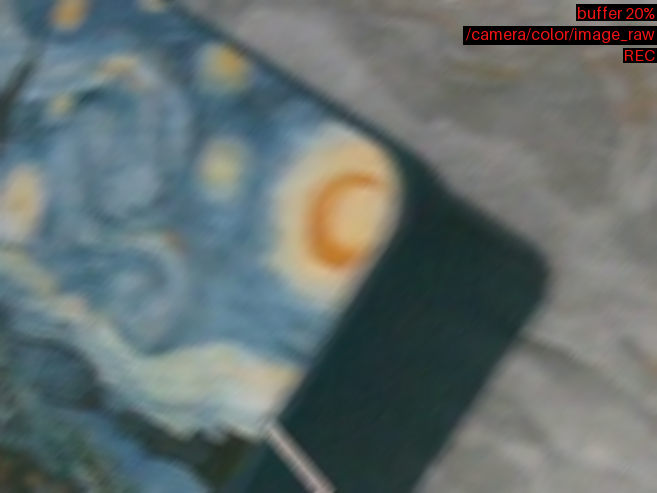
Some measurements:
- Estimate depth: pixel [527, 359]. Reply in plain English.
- Depth: 21.1 cm.
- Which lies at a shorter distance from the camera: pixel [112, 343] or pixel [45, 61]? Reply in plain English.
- The nearer one is pixel [112, 343].
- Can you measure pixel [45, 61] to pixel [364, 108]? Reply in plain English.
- I'd say 9.3 cm.
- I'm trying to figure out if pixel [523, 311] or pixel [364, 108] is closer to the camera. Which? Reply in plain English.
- Looks like pixel [523, 311].
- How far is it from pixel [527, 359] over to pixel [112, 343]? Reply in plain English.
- The distance is about 10.4 cm.
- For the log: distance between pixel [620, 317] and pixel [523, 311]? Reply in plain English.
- The distance is about 2.5 cm.
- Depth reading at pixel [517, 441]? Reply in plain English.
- 20.7 cm.
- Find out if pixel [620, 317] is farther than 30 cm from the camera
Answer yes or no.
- no
